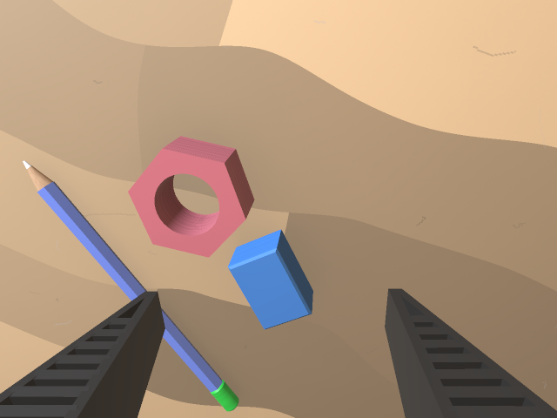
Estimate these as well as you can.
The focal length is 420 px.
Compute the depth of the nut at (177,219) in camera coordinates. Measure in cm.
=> 16.6 centimeters
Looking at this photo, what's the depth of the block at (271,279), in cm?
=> 16.3 centimeters
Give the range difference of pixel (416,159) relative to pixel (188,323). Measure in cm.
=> -4.1 centimeters
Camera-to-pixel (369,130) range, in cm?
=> 15.6 centimeters
